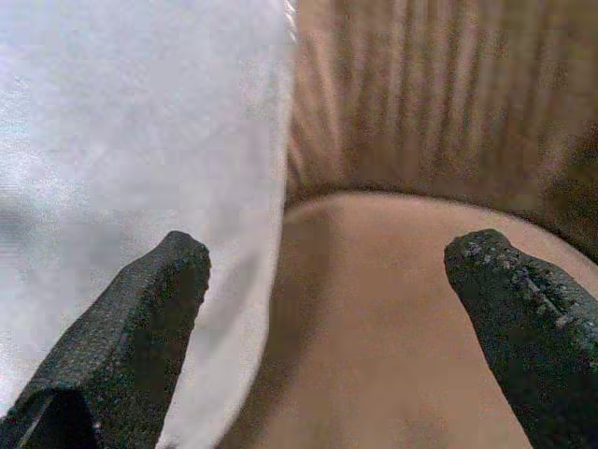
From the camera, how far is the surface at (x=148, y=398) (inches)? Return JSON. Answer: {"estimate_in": 2.8}
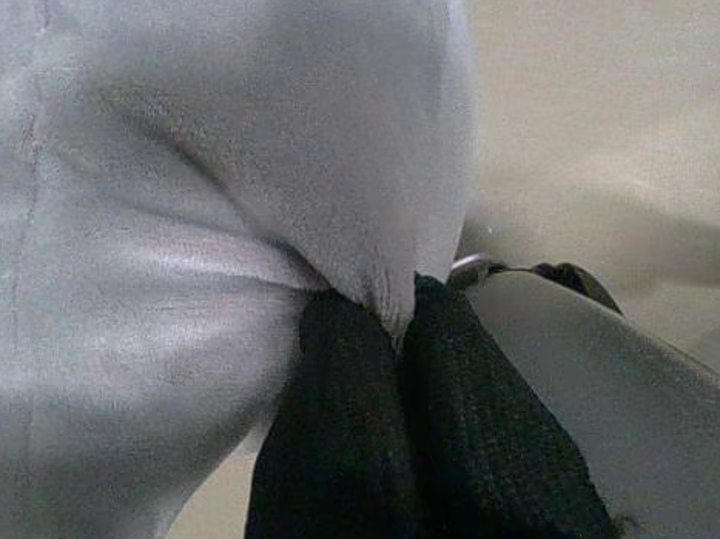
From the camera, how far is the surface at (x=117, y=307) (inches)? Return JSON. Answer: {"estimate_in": 3.7}
